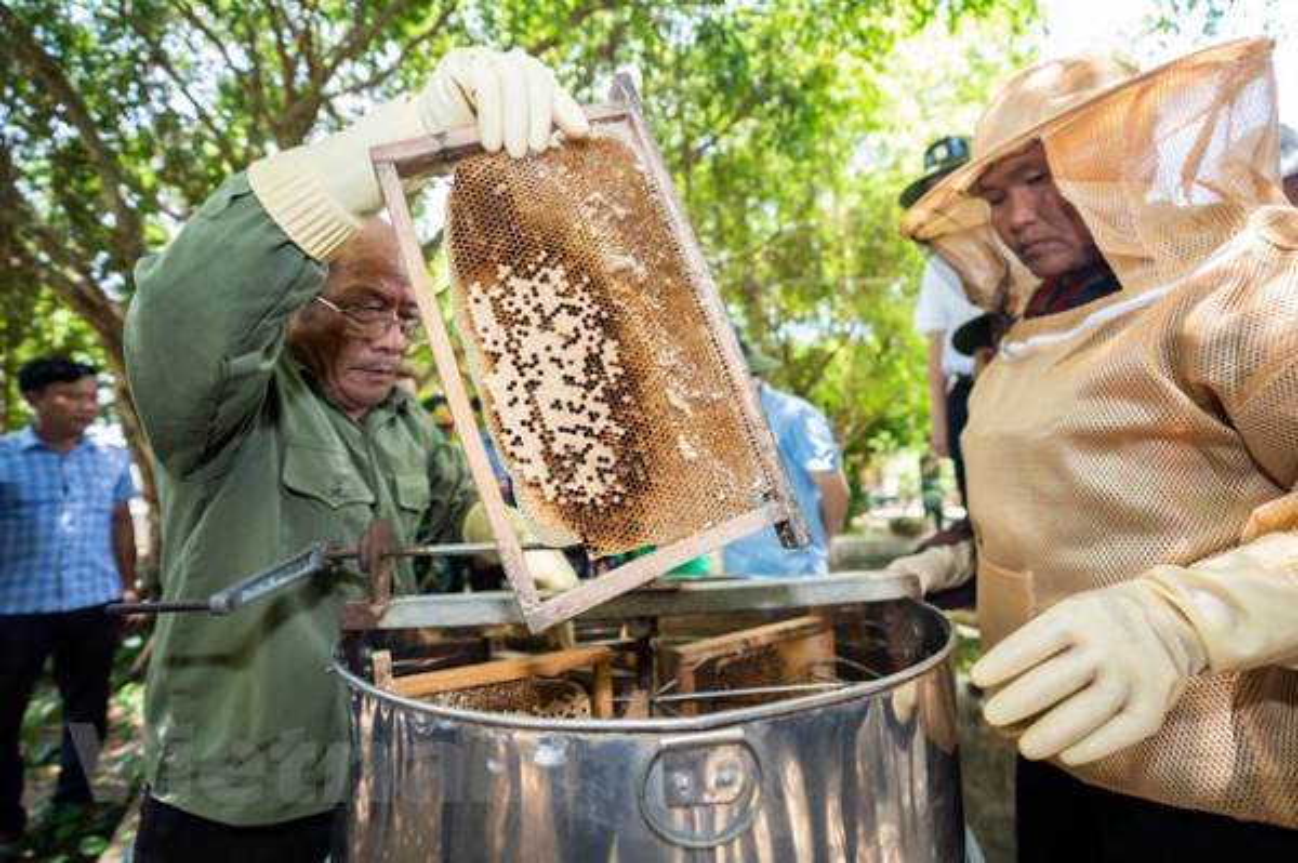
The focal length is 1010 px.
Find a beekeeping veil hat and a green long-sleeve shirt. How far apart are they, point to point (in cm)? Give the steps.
Beekeeping veil hat: at (1119, 165), depth ≈ 102.8 cm
Green long-sleeve shirt: at (256, 513), depth ≈ 104.6 cm
Gap in the image plane ≈ 95.9 cm
Depth gap = 104.6 - 102.8 = 1.8 cm
Total distance = sqrt(gap in the image plane^2 + depth gap^2) = sqrt(95.9^2 + 1.8^2) = 95.9 cm
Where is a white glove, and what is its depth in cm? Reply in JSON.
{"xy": [444, 104], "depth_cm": 92.1}
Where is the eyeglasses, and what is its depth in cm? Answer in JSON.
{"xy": [371, 321], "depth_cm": 115.4}
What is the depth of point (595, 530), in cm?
90.2
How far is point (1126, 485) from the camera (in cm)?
95.7
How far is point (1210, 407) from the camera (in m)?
0.929
